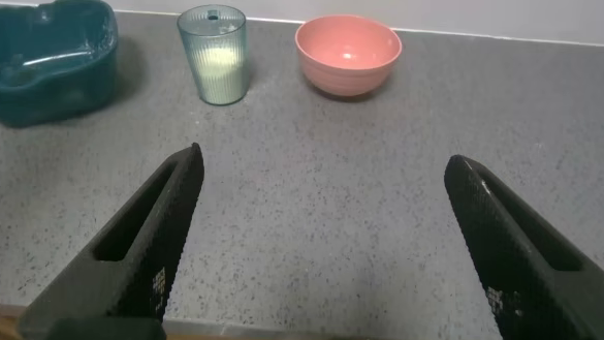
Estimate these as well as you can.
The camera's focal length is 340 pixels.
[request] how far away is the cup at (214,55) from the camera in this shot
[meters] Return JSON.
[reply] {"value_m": 0.411}
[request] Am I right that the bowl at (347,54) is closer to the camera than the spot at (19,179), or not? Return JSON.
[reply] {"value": false}
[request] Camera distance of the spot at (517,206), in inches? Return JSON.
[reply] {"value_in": 3.7}
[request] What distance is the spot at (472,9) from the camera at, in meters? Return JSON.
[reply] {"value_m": 0.616}
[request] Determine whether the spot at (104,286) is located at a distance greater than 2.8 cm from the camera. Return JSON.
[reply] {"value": true}
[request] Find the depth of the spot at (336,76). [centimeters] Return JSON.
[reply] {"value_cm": 43.9}
